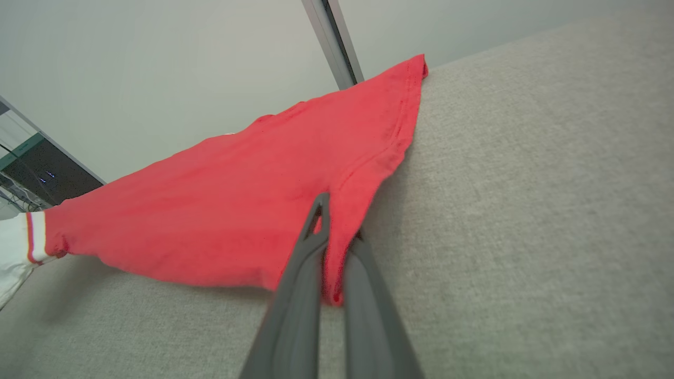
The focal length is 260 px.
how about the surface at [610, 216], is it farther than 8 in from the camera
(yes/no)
No
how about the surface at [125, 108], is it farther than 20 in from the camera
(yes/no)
Yes
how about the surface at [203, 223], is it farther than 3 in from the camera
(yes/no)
Yes
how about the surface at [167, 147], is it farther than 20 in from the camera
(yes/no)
Yes
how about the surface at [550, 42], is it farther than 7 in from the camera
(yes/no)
Yes
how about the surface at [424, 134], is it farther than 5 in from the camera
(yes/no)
Yes
